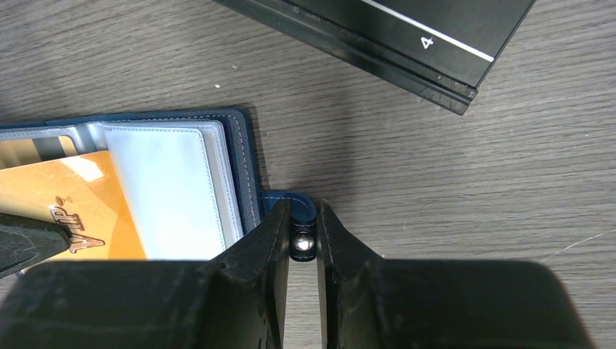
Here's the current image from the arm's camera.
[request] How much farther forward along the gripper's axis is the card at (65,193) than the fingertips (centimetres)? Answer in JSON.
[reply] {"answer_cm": 0.8}
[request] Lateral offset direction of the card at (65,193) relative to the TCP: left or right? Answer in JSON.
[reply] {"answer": "left"}
